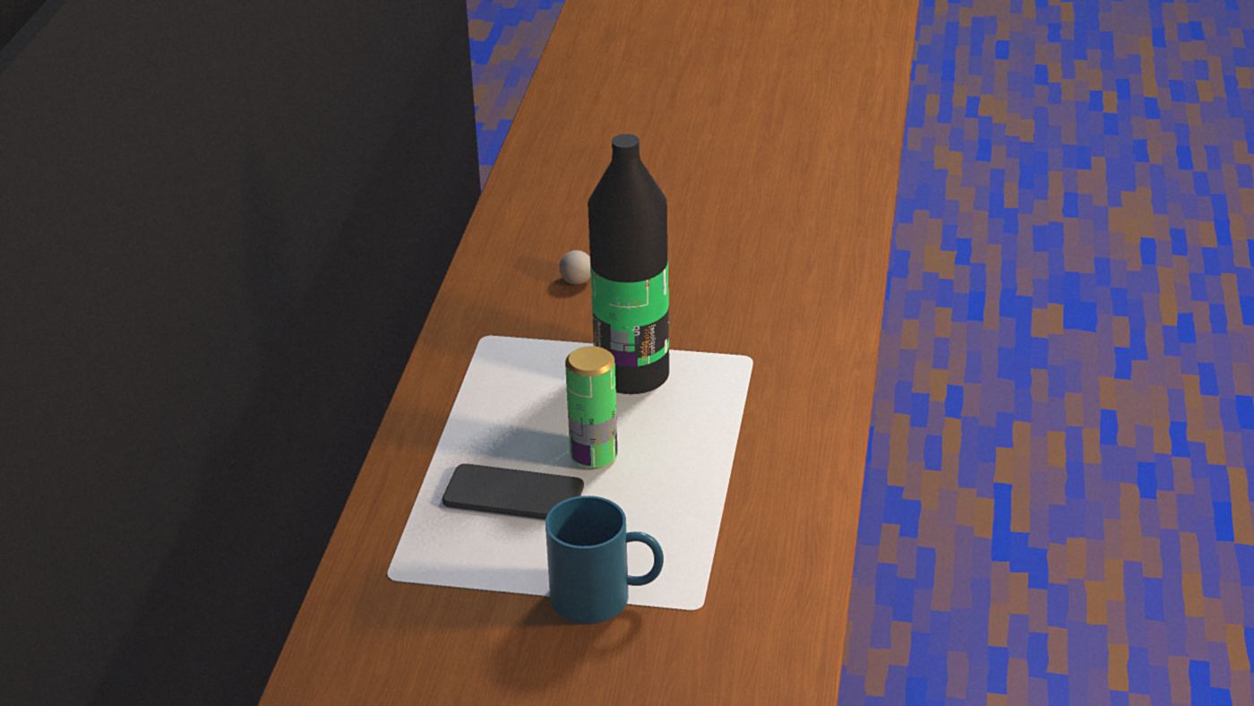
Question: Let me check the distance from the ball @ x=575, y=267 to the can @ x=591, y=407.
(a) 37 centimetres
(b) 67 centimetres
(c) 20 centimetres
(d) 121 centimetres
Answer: a

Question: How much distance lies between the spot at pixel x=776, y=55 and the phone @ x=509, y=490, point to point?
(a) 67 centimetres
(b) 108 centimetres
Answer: b

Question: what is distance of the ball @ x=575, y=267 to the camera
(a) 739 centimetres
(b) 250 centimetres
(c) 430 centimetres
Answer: b

